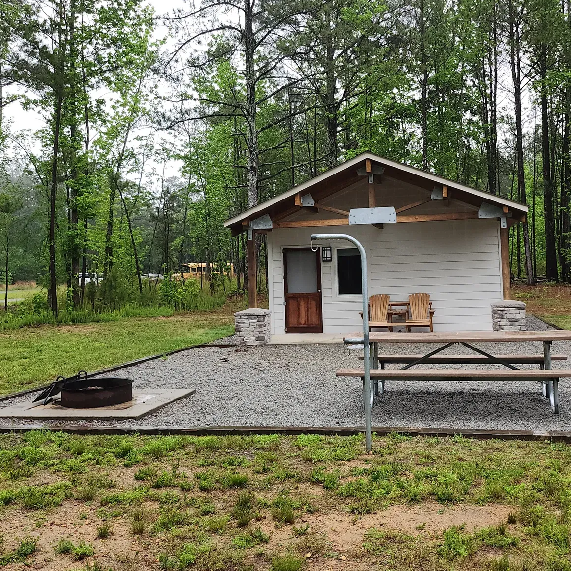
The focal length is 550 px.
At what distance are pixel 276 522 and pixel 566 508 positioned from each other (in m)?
1.43

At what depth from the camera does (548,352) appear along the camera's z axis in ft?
16.3

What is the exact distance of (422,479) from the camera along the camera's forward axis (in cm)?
323

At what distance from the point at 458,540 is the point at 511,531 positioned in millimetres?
285

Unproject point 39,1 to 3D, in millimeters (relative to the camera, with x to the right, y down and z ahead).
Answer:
(-6022, -6996, 13588)

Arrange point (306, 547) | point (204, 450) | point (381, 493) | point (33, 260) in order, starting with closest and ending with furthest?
point (306, 547)
point (381, 493)
point (204, 450)
point (33, 260)

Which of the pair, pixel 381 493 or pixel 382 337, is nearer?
pixel 381 493

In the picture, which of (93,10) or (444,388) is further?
(93,10)

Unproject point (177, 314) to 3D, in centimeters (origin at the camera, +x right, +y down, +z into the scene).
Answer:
(-307, 81, 1637)

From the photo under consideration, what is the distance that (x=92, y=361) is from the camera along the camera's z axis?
851cm

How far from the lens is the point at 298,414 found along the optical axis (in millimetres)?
5001

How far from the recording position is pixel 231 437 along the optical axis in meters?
4.39

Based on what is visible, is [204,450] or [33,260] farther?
[33,260]

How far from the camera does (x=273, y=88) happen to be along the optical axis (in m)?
16.0

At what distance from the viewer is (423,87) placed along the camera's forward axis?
17.0 meters

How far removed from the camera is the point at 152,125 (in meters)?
16.1

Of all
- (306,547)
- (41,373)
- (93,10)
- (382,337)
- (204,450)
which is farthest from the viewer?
(93,10)

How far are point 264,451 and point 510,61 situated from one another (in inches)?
696

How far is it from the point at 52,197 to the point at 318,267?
7735 millimetres

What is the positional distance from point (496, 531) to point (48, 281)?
15729mm

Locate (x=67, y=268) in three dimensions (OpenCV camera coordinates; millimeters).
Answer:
(-5836, -488, 15415)

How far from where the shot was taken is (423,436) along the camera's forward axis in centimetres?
418

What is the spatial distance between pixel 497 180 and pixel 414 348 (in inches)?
534
